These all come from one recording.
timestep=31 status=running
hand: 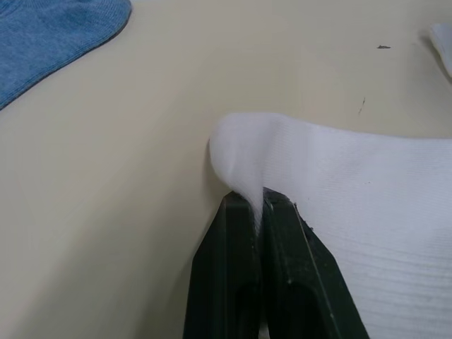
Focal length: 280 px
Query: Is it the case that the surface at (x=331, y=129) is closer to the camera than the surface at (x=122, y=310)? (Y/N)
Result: N
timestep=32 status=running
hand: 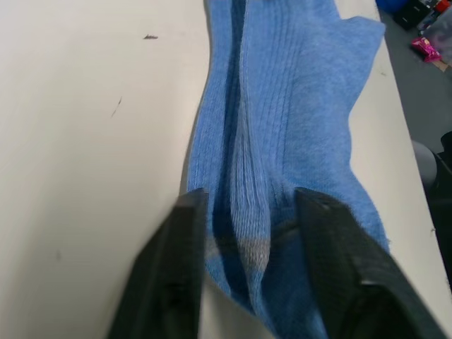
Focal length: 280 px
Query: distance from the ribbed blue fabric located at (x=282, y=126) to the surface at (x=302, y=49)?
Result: 52 millimeters
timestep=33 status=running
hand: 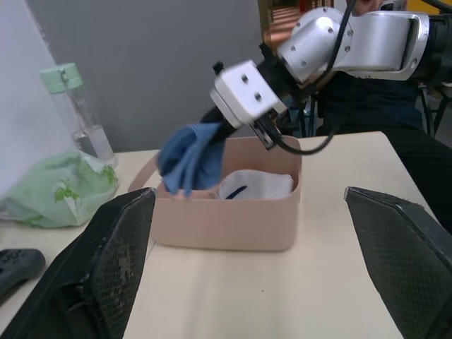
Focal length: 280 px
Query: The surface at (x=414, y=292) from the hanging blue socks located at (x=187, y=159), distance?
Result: 255 millimeters
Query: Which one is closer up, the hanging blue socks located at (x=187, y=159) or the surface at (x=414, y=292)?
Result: the surface at (x=414, y=292)
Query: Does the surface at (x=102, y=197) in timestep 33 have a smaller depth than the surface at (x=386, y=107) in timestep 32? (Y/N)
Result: N
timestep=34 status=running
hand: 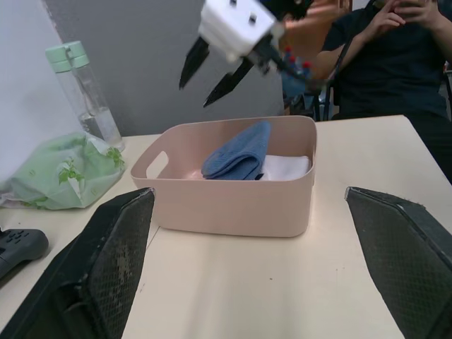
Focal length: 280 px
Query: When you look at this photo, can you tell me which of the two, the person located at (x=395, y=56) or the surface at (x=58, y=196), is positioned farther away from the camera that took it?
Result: the person located at (x=395, y=56)
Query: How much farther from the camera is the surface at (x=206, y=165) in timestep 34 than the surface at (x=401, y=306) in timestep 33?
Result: 334 millimeters
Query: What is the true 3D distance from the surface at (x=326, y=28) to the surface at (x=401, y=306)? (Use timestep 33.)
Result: 255 millimeters
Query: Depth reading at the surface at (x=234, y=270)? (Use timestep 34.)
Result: 325 millimeters
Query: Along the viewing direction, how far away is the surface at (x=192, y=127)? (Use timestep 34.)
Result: 478 millimeters
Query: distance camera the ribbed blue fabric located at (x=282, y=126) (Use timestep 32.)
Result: 122 millimeters
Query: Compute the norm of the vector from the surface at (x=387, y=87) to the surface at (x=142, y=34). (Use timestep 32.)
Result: 162 millimeters
